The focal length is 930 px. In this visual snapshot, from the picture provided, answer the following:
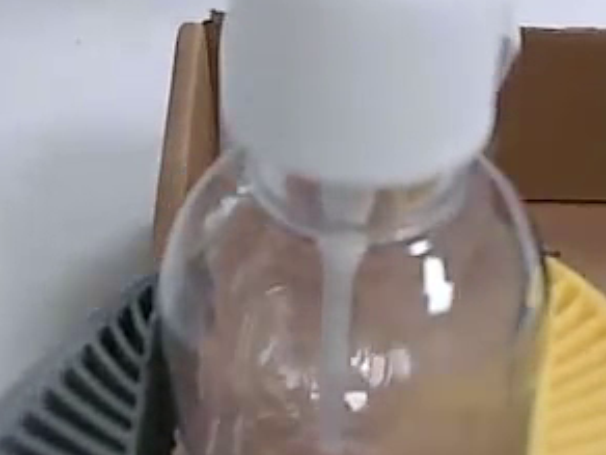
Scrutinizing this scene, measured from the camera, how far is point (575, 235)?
22.6 centimetres

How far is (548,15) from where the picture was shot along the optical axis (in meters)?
0.283

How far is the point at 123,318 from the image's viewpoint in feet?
0.375

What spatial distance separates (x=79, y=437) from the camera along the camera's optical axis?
9.6 cm

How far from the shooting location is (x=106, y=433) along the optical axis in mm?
97

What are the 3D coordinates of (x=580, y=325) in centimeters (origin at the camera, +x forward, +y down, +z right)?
(11.2, 1.1, 3.3)

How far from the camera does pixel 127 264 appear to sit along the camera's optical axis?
21.8 centimetres

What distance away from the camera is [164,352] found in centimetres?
11.2

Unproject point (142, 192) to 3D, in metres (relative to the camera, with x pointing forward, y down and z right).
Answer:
(0.232, -0.009, -0.040)

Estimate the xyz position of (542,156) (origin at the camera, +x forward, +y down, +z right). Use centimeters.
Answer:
(22.4, -1.7, 5.8)

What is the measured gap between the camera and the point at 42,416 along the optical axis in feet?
0.320

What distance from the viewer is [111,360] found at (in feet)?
0.350
